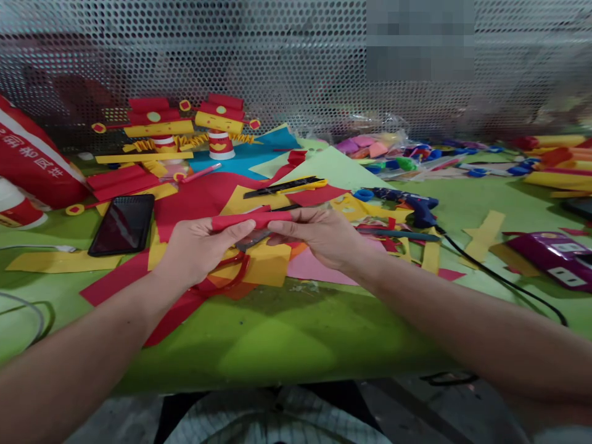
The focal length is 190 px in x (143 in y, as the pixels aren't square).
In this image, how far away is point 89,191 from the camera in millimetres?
293

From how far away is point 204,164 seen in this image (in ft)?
1.449

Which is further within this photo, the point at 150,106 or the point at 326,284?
the point at 150,106

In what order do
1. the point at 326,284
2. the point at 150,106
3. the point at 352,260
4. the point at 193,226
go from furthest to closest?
the point at 150,106, the point at 326,284, the point at 352,260, the point at 193,226

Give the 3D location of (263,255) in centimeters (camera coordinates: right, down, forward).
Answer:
(-4.7, 6.4, 27.4)

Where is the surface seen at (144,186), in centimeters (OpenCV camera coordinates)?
(-30.4, -9.7, 33.2)

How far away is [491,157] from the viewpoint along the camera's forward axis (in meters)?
0.699

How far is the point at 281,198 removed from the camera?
394 millimetres

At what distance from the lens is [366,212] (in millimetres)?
358

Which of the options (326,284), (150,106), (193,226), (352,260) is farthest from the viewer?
(150,106)

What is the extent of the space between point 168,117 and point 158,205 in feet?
0.892

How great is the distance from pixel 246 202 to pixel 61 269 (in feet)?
1.027

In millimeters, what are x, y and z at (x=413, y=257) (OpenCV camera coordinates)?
(162, 69, 335)

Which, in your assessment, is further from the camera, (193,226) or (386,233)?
(386,233)

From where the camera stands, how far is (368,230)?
352 millimetres

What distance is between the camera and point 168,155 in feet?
1.355

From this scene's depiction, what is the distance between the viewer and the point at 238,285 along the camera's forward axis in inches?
9.08

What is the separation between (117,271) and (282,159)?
0.461 m

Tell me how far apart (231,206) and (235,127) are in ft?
0.825

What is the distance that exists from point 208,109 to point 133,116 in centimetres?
16.1

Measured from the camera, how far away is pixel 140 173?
13.27 inches

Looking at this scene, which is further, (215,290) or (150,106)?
(150,106)

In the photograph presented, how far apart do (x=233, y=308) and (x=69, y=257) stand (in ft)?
0.849
